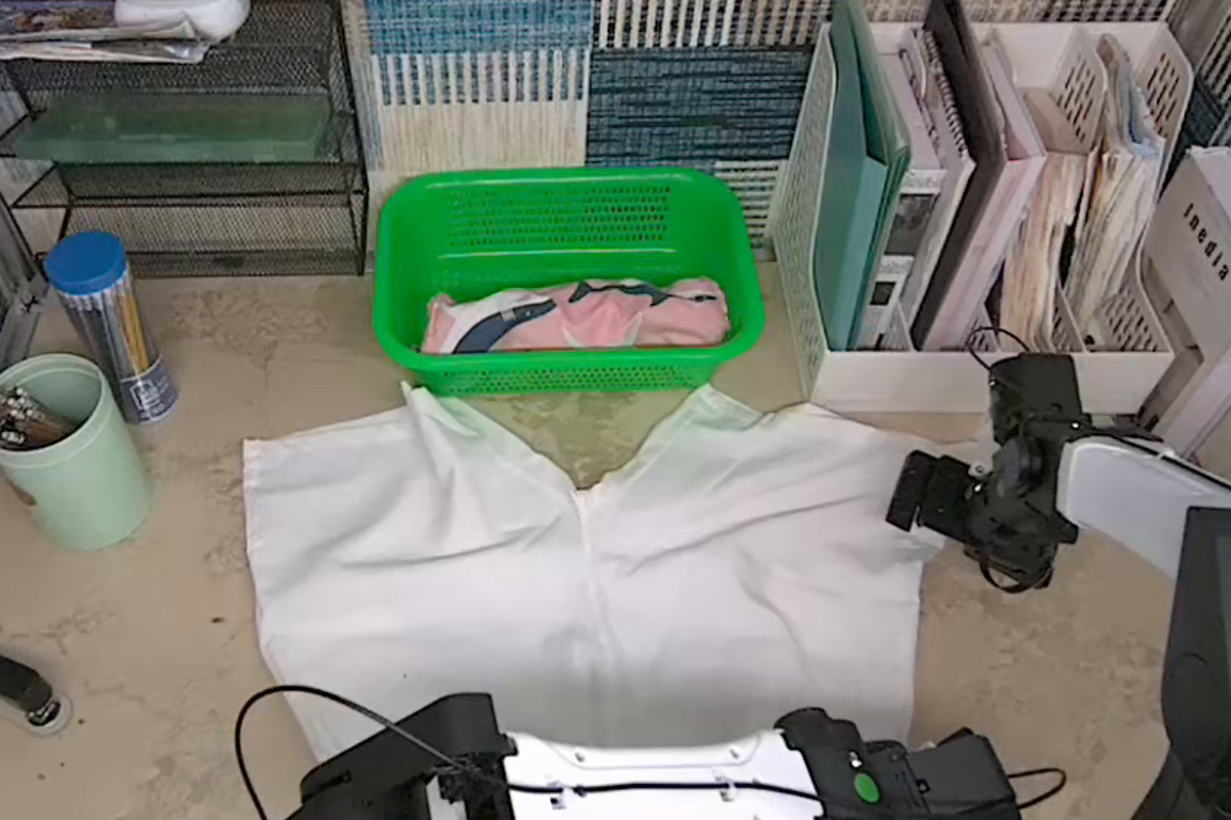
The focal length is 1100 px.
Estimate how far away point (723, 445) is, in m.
1.059
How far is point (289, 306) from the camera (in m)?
1.200
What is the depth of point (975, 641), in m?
0.940
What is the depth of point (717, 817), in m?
0.539
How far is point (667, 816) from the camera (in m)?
0.520
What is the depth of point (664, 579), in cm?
96.1
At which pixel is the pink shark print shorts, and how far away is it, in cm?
(600, 311), 106.8 cm
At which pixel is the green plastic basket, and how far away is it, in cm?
(592, 278), 110.2 cm
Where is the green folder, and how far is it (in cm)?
(861, 185), 88.4 cm
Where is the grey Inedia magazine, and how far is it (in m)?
(1227, 279), 0.956 m
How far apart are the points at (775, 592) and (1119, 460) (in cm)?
35.2
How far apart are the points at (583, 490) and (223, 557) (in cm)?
33.3
